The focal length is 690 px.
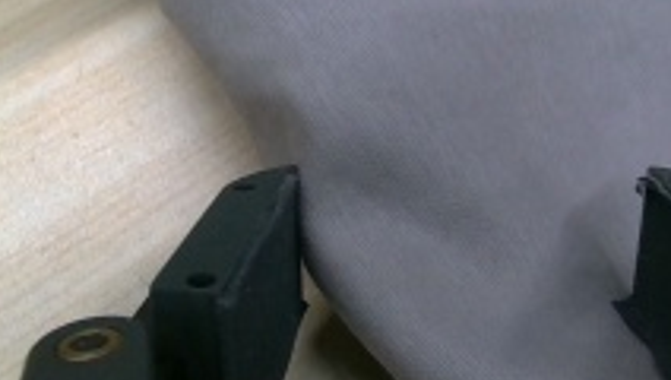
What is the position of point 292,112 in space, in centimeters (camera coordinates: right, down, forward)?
(-0.6, -1.1, 9.8)

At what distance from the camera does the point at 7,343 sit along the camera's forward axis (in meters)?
0.117

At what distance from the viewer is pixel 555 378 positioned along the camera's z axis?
8.9 cm

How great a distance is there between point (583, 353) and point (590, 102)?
0.045 meters

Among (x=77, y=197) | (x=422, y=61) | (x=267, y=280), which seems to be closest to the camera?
(x=267, y=280)

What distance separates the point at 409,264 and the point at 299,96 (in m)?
0.028

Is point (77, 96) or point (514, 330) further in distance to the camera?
point (77, 96)

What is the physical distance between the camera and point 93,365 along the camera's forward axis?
6.5cm

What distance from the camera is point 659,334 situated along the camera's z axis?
8.8 centimetres

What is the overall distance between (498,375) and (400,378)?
0.013 meters

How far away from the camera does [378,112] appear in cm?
9.6

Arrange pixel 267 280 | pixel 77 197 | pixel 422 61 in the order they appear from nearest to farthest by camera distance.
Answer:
1. pixel 267 280
2. pixel 422 61
3. pixel 77 197

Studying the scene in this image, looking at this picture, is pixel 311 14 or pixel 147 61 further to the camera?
pixel 147 61

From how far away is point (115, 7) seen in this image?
0.467 feet

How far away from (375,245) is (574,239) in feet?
0.101

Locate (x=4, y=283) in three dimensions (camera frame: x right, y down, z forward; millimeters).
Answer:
(-54, 15, 121)

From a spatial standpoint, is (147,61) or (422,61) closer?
(422,61)

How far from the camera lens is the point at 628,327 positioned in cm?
9.4

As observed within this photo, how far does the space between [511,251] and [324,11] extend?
4.4cm

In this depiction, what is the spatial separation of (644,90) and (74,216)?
104mm

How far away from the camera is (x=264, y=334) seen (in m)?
0.080

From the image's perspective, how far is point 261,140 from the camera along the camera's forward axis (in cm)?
11.1

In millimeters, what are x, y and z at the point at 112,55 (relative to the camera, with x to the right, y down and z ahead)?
(-42, -26, 138)
